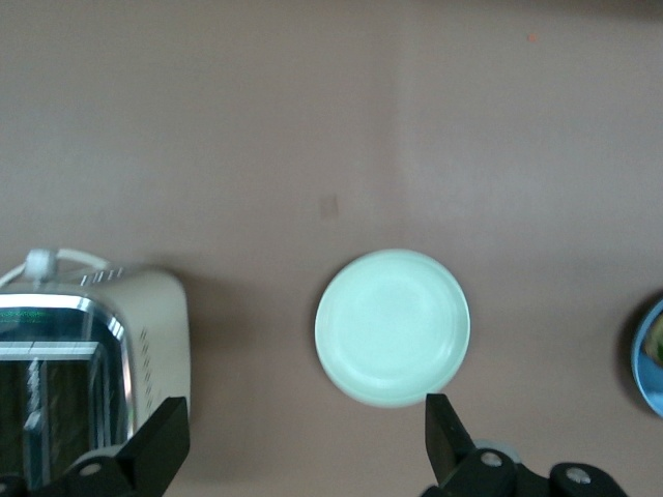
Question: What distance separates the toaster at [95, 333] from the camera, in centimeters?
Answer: 32.7 centimeters

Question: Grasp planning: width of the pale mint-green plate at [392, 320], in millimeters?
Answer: 200 millimeters

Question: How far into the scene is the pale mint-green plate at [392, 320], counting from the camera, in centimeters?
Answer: 52.5 centimeters

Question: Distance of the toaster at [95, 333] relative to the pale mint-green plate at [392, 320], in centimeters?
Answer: 33.6 centimeters

